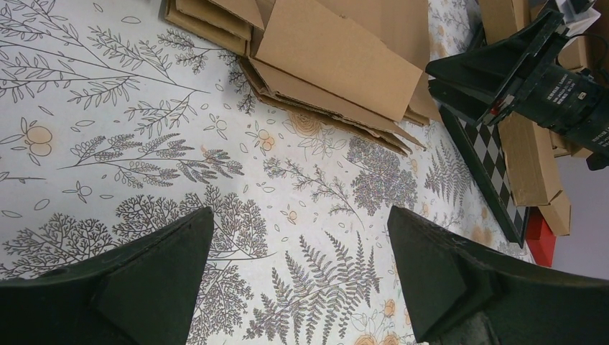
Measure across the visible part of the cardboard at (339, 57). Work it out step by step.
Actual span ≈ 6.2 cm
Opposite edges: (325, 90), (355, 23)
Span in the image = √((355 − 325)² + (90 − 23)²) = 73 px
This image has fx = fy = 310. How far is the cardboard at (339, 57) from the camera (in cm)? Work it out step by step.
Depth = focal length × actual span ÷ span in the image = 310 × 6.2 ÷ 73 = 26.3 cm
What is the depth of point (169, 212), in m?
0.20
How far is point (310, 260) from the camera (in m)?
0.27
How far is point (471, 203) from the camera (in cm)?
48.2
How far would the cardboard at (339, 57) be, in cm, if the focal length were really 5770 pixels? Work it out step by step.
Depth = focal length × actual span ÷ span in the image = 5770 × 6.2 ÷ 73 = 490.1 cm
